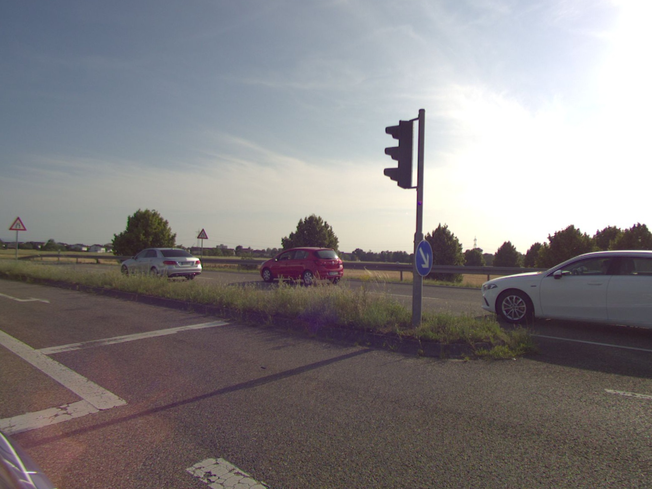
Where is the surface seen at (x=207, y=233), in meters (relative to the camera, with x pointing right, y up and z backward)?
(-8.59, 0.80, -31.14)

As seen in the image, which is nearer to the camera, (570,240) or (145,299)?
(145,299)

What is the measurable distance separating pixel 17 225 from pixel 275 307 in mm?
21738

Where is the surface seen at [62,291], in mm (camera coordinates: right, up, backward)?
(-9131, -1587, -15113)

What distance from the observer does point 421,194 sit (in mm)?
6896

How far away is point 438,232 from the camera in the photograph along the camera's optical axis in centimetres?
3715

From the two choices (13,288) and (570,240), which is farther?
(570,240)

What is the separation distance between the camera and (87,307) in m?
11.0

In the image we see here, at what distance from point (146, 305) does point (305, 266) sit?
21.7ft

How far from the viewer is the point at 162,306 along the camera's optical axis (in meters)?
10.9

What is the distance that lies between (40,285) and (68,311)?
907cm

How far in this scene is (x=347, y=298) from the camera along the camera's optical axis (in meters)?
8.08

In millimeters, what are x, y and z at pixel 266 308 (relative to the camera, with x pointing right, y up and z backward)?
(-1181, -1261, -8542)

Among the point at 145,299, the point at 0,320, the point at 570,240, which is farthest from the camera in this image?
the point at 570,240

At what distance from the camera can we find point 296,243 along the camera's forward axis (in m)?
35.5

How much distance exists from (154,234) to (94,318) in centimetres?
3628

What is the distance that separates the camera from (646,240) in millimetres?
49066

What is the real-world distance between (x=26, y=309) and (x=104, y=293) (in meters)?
3.04

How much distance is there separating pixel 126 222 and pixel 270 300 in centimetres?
3940

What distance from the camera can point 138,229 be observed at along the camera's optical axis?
4117 cm

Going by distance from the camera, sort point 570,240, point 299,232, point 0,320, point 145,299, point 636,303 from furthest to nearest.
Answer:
point 570,240 → point 299,232 → point 145,299 → point 0,320 → point 636,303

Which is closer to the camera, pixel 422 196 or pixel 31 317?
pixel 422 196

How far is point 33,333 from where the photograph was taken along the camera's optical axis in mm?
7559
